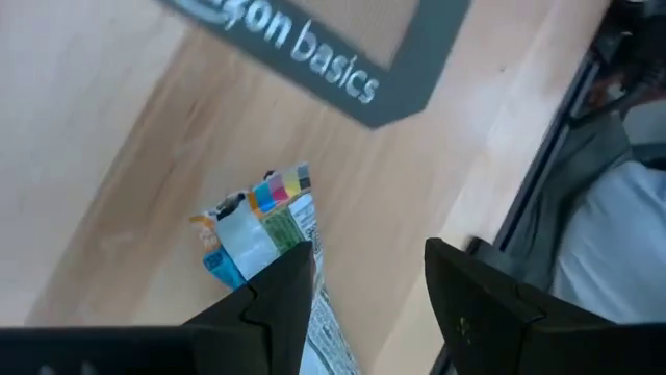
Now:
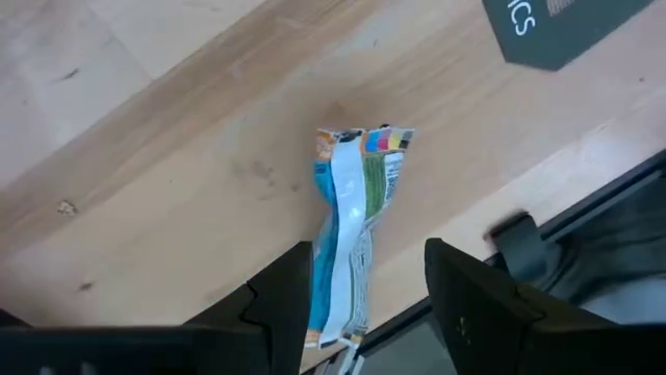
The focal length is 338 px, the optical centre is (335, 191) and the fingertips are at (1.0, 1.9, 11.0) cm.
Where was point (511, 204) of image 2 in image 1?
[463, 233]
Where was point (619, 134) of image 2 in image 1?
[514, 119]
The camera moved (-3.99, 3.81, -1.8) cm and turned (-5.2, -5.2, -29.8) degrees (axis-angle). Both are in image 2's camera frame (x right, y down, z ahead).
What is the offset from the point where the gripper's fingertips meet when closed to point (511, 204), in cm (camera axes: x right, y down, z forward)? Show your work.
Same point in image 1: (463, 233)
Lens distortion: small
Corrected for the turn = (463, 233) rotated by (5.2, 5.2, 29.8) degrees = (464, 271)
Disparity in y = 271 - 204 = 67 px
Pixels from centre = 271 - 191 = 80 px
Depth = (focal length * move down - pixels from centre * move ahead) / disparity = (338 * 3.81 - 80 * (-1.8)) / 67 = (1287.78 - (-144)) / 67 = 1431.78 / 67 = 21.4 cm
Right of the camera = (x - centre x) * depth / focal length = (511 - 335) * 21.4 / 338 = 11.1 cm
Down from the camera = (y - centre y) * depth / focal length = (204 - 191) * 21.4 / 338 = 0.8 cm
Offset = (right, down, depth) - fingertips = (11.1, 0.8, 21.4) - (1.0, 1.9, 11.0) = (10.1, -1.1, 10.4) cm
Would the fingertips close on that exact spot? no
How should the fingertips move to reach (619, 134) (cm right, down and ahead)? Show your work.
Same point in image 1: (514, 119)
Lens distortion: small
Corrected for the turn = (514, 119) rotated by (5.2, 5.2, 29.8) degrees = (578, 197)
Disparity in y = 197 - 134 = 63 px
Pixels from centre = 197 - 191 = 6 px
Depth = (focal length * move down - pixels from centre * move ahead) / disparity = (338 * 3.81 - 6 * (-1.8)) / 63 = (1287.78 - (-10.8)) / 63 = 1298.58 / 63 = 20.6 cm
Right of the camera: about 17.6 cm
Down from the camera: about -3.5 cm
Offset = (right, down, depth) - fingertips = (17.6, -3.5, 20.6) - (1.0, 1.9, 11.0) = (16.6, -5.4, 9.6) cm
Would the fingertips close on that exact spot? no
